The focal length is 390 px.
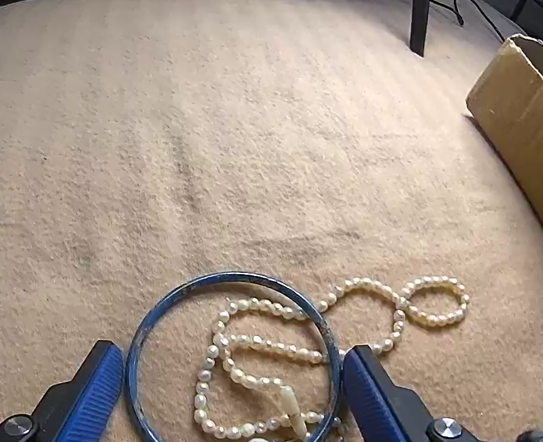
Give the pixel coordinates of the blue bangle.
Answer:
[137, 394]

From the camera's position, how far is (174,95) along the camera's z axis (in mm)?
183

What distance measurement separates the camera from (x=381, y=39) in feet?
0.902

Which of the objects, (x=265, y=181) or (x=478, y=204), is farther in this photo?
(x=478, y=204)

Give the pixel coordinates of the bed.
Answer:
(37, 197)

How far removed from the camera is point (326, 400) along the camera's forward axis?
0.115 meters

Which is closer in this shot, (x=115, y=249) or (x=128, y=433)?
(x=128, y=433)

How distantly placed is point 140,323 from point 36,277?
43mm

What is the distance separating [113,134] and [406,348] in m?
0.151

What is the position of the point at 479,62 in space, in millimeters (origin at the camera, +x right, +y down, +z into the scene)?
(199, -151, 307)

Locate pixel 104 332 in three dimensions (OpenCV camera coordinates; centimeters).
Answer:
(-5.3, 3.6, 11.2)

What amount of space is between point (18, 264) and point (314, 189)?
0.123 meters

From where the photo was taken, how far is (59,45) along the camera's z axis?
19.7cm

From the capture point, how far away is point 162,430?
0.100m

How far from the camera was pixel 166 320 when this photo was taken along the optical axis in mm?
120

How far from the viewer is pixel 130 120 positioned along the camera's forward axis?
168 mm

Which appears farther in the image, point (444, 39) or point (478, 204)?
point (444, 39)

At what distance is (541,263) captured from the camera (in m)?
0.173

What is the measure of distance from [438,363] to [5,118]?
0.735ft

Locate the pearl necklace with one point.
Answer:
(365, 284)
